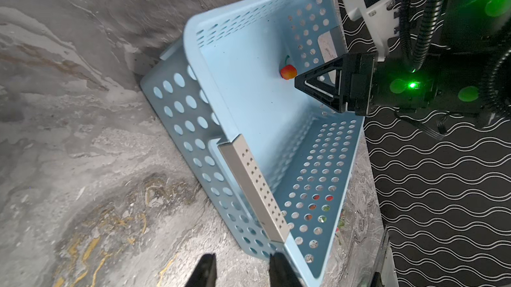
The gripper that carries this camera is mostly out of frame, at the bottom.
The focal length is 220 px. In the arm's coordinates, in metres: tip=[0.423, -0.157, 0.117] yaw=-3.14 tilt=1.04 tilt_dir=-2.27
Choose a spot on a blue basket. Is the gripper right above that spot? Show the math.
Blue basket: pixel (216, 90)
Spot straight below the gripper: (142, 241)
Offset right in the picture ≈ -0.005 m (as if seen from straight overhead; perspective puts the point's pixel right of the landing spot)
Offset up in the picture ≈ 0.084 m
Picture right, in the arm's axes = (cos(yaw), sin(yaw)) = (cos(-3.14), sin(-3.14)) = (-1.000, -0.002)
Picture up, in the arm's axes = (-sin(yaw), cos(yaw)) = (0.002, -1.000)
Move = offset right · picture right + offset up · picture up = -0.005 · (-1.000, -0.002) + 0.084 · (0.002, -1.000) = (0.005, -0.084) m
Target = tip + move = (0.423, -0.157) + (0.005, -0.084) = (0.428, -0.241) m
Distance to move = √(0.005² + (-0.084)²) = 0.084 m
Lined up (within 0.02 m)? 0.084 ≥ 0.02, so no
